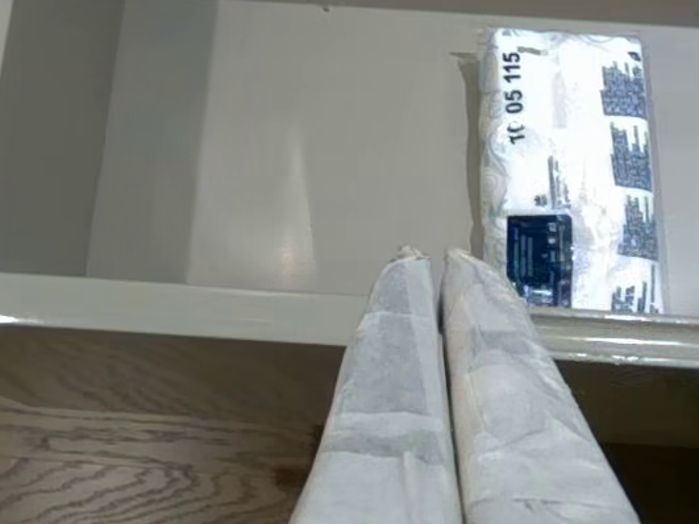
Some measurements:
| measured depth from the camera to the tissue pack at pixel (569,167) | 501 millimetres |
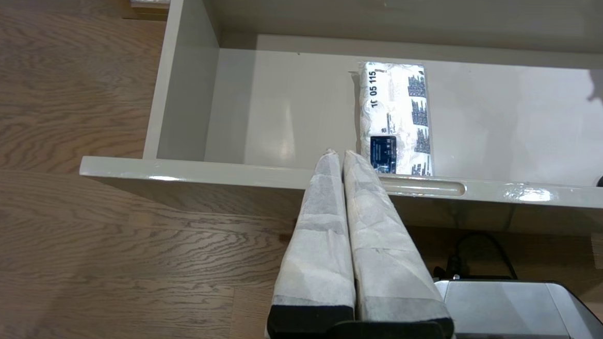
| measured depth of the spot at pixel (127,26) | 1064 millimetres |
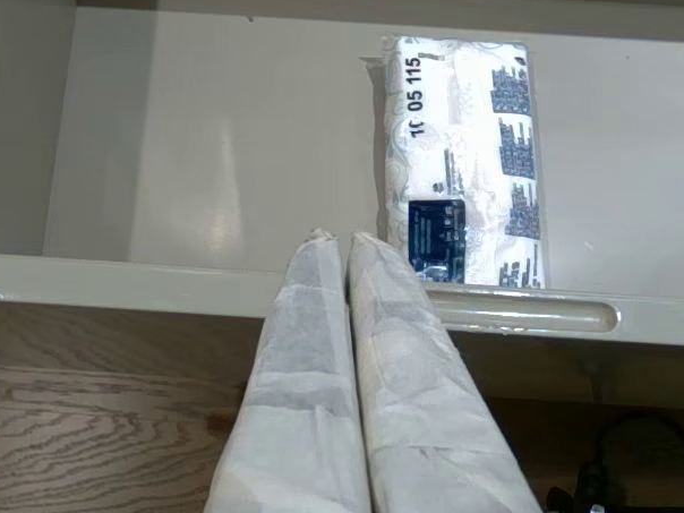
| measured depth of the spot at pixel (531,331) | 299 millimetres |
